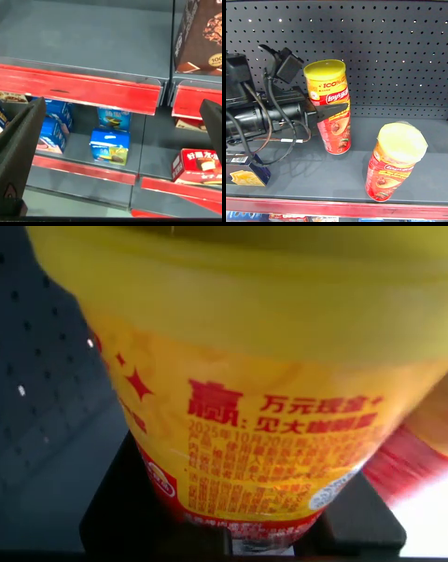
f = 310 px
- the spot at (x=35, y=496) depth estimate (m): 0.266
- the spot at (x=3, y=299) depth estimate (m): 0.187
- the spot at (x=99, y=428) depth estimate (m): 0.326
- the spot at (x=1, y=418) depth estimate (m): 0.223
